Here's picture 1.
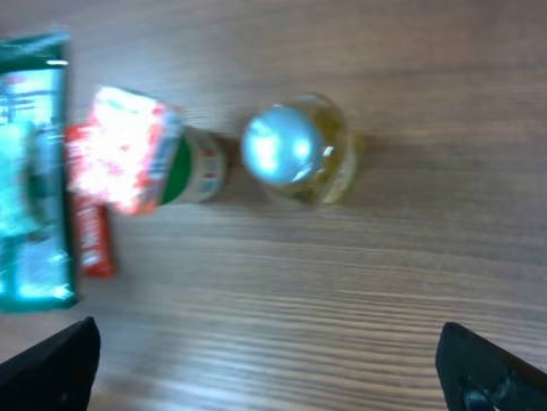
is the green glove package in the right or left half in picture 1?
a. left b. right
a.
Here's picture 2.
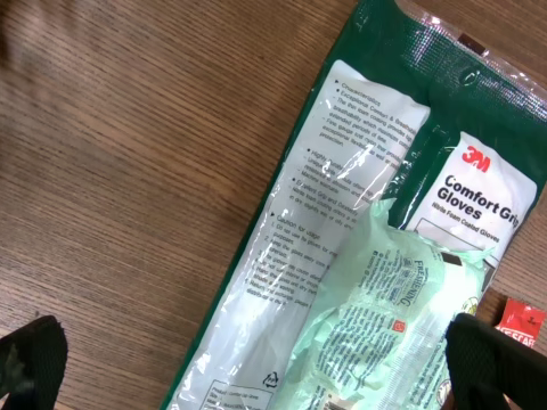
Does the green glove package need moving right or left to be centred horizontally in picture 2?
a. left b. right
a.
